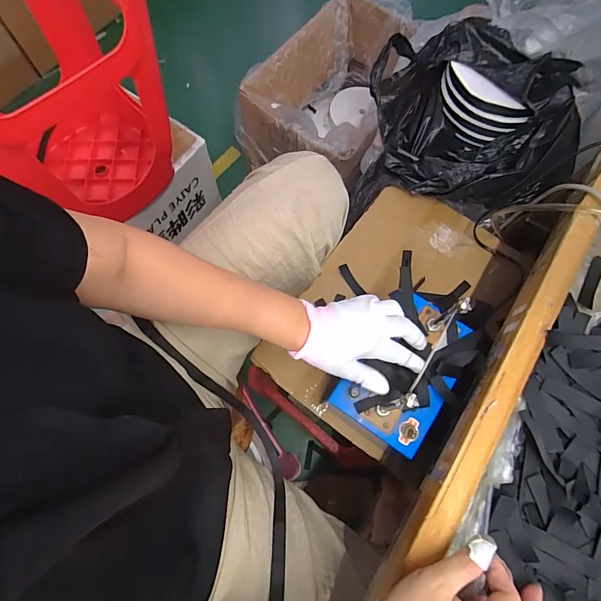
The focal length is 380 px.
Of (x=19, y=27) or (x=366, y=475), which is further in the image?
(x=19, y=27)

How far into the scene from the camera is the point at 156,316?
15.38 inches

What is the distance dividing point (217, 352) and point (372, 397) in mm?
195

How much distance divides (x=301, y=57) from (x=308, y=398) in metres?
0.93

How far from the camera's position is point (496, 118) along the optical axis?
0.65 m

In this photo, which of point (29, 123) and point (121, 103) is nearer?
point (29, 123)

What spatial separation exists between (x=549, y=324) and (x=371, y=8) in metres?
1.06

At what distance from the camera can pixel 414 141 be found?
2.338 ft

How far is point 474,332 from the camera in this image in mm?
469

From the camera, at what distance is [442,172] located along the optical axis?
62.6 centimetres

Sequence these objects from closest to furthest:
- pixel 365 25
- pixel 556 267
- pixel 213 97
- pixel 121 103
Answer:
pixel 556 267 < pixel 121 103 < pixel 365 25 < pixel 213 97

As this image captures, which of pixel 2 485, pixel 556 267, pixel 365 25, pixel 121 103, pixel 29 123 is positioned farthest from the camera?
pixel 365 25

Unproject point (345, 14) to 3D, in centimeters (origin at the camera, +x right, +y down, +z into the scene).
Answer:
(12.6, -80.7, 106.9)

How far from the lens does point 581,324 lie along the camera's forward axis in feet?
1.32

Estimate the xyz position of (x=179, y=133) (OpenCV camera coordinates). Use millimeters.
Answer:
(-291, -402, 910)

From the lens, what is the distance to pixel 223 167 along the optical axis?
1263mm

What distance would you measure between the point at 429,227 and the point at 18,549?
2.200ft

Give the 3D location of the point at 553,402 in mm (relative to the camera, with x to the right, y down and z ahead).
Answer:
(255, 103, 382)

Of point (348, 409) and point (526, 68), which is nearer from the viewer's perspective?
point (348, 409)

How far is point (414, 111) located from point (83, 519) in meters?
0.78

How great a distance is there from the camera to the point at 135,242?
0.36m

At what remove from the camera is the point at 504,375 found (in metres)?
0.37

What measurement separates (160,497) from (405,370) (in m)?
0.28
